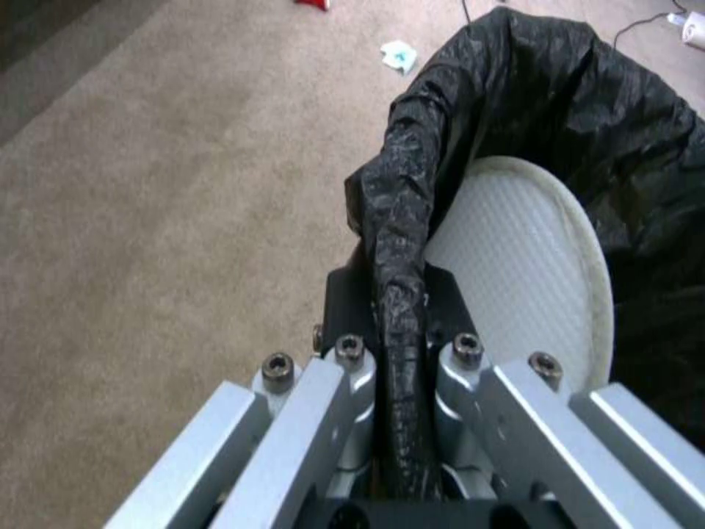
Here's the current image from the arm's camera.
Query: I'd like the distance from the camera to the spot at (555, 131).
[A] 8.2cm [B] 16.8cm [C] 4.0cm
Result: B
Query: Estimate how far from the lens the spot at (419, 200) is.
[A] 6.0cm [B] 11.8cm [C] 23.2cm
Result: B
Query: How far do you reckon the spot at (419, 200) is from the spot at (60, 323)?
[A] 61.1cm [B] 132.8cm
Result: A
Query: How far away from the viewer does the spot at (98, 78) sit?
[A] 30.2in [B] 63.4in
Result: A
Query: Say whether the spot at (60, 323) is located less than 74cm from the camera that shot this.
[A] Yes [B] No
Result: A
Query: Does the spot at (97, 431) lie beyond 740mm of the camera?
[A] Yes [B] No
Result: B
